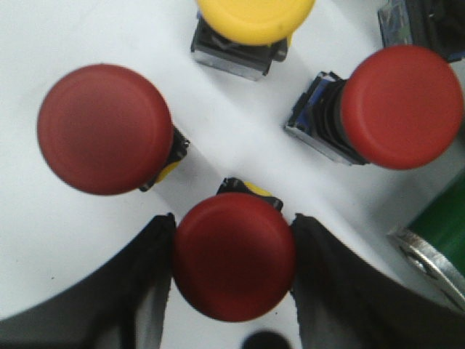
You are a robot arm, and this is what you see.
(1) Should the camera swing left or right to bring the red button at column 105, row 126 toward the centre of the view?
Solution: left
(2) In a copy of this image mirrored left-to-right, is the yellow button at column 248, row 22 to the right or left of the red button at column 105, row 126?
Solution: left
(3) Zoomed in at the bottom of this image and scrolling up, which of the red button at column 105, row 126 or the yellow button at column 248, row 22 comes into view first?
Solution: the red button
